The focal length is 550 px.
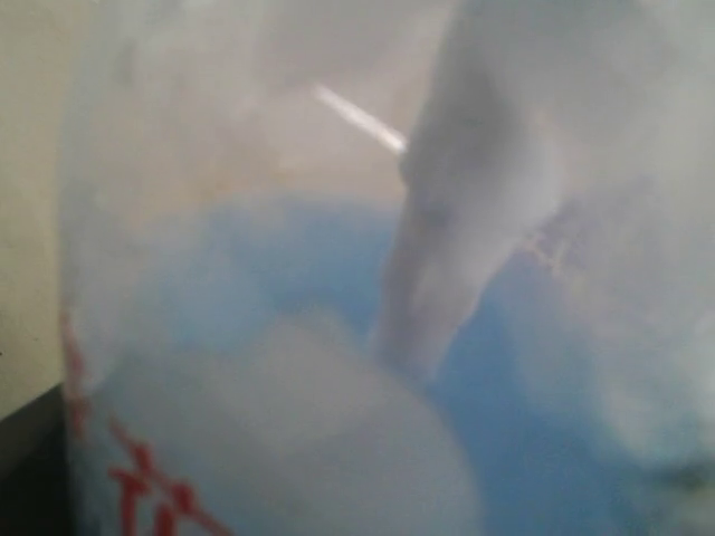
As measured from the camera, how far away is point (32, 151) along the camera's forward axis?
0.857 ft

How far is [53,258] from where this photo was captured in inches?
8.75

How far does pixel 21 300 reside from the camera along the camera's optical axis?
201 mm

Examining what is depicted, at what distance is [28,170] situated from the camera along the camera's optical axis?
25.1cm

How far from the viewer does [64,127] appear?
282 mm

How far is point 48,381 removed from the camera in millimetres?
184

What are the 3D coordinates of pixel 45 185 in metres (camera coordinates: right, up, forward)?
(-0.139, 0.026, 0.249)

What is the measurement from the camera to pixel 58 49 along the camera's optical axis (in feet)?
1.10

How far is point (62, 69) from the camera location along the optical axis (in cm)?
32.1

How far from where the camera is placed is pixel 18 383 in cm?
17.9

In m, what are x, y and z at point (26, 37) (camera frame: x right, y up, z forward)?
(-0.196, 0.123, 0.330)

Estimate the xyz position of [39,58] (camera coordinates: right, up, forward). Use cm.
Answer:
(-18.2, 10.7, 32.1)
